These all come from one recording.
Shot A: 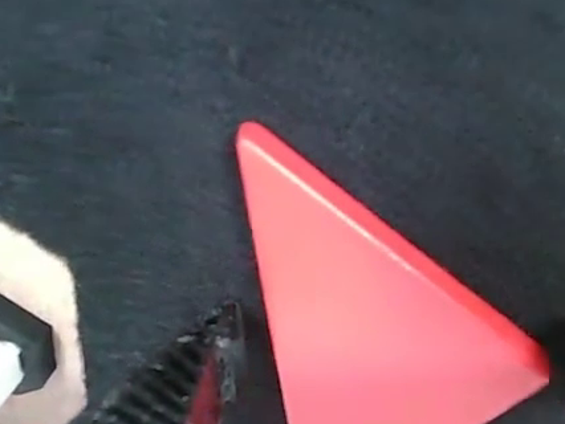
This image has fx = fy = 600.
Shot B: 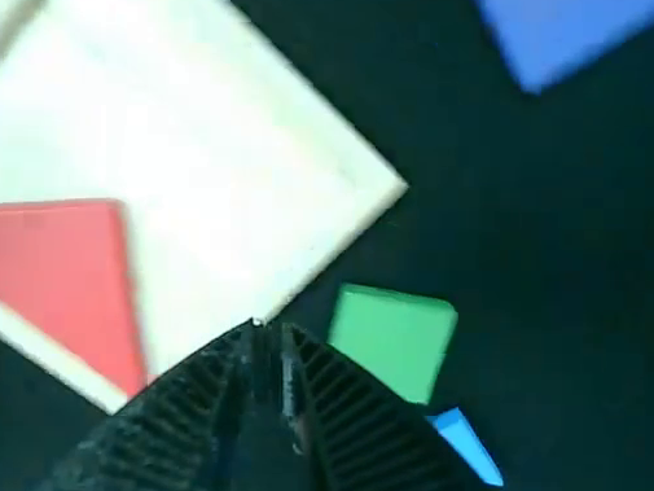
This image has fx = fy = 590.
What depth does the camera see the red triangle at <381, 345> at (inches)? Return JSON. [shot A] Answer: {"answer_in": 4.3}
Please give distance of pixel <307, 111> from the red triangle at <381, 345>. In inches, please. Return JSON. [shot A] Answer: {"answer_in": 1.8}
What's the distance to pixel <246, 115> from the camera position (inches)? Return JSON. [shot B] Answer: {"answer_in": 6.7}
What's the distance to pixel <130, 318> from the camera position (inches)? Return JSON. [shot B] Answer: {"answer_in": 7.4}
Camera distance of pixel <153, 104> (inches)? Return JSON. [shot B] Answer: {"answer_in": 6.7}
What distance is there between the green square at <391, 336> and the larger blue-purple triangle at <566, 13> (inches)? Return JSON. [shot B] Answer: {"answer_in": 4.1}
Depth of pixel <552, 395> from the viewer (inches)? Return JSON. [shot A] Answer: {"answer_in": 4.6}
